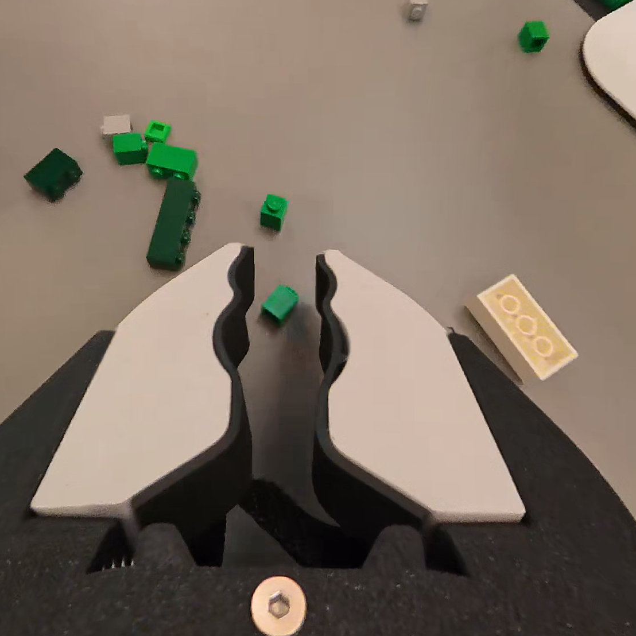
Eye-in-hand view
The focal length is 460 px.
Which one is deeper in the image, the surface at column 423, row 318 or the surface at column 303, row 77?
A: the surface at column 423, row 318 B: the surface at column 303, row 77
B
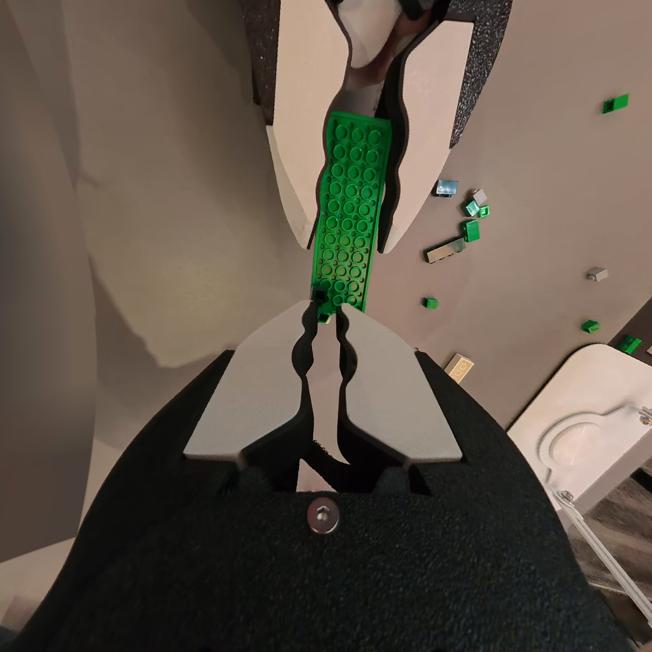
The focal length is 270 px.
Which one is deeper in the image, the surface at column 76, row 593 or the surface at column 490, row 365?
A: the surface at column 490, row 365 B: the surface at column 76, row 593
A
